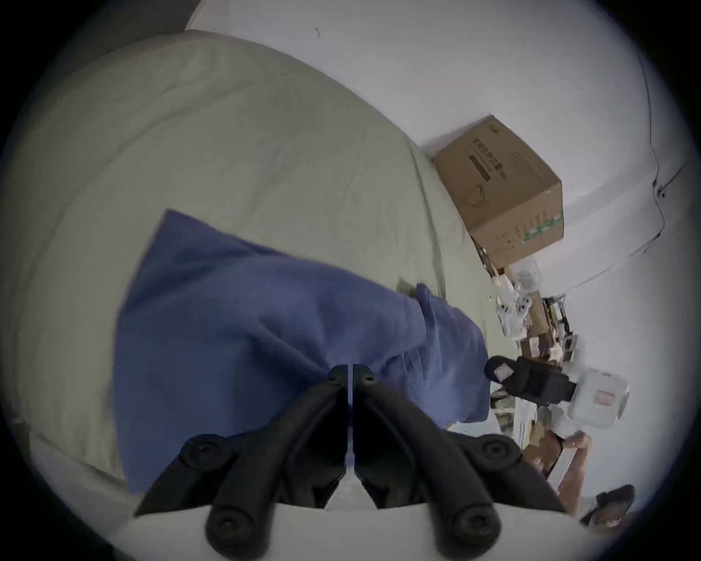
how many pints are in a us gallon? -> 8 pints
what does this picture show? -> a wide, round-edged view from a gripper camera, with black gripper fingers in front of a crumpled blue cloth on a pale greenish surface.
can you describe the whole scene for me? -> a blue piece of fabric lies rumpled on a pale green, cloth-covered surface, with the black fingers of a gripper reaching in from the bottom. a brown cardboard box sits against a white wall beyond it, next to some cluttered small items. off to the right there's a black and white device and part of a person's arm.
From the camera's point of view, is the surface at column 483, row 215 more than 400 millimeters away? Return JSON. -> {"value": true}
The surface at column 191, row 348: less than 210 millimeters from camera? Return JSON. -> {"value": true}
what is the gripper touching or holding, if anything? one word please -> cloth
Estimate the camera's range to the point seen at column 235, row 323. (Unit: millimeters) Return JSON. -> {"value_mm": 112}
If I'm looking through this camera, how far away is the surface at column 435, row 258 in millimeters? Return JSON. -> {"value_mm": 367}
